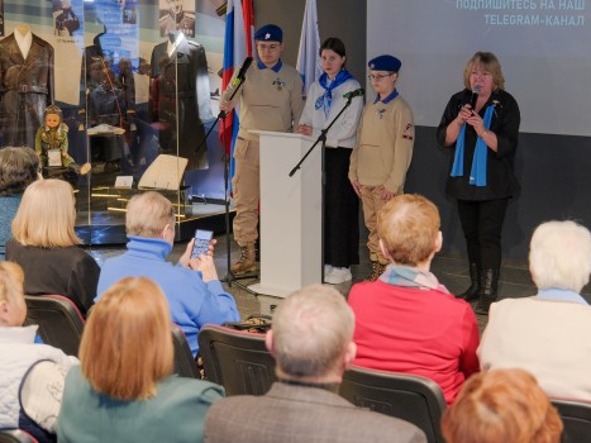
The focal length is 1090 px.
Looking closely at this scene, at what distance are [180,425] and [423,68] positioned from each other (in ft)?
18.6

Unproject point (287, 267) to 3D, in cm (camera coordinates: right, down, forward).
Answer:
(-5, 29, 677)

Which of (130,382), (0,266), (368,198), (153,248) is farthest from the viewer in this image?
(368,198)

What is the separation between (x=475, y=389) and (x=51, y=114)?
259 inches

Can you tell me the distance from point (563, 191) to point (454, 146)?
52.8 inches

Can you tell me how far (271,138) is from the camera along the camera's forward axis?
264 inches

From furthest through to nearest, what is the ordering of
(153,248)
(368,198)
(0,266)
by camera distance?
(368,198)
(153,248)
(0,266)

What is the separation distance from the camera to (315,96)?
7.12 m

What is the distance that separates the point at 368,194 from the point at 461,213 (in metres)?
0.73

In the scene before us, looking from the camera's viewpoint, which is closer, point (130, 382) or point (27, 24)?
point (130, 382)

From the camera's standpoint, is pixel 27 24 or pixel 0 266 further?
pixel 27 24

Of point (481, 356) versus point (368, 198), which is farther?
point (368, 198)

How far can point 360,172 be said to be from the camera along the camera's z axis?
23.0 ft

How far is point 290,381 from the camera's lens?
2491mm

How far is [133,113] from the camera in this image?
8.44m

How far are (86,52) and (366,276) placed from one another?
2744mm

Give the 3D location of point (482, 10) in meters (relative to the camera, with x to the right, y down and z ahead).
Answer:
(1.30, -1.47, 7.60)

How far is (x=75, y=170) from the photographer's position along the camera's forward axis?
842 cm

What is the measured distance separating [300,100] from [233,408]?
510cm

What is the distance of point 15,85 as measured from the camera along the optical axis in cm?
834

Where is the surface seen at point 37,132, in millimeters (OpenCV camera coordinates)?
(-1975, -682, 8397)

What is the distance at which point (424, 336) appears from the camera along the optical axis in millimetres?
3267

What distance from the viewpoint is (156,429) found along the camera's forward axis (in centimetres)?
266
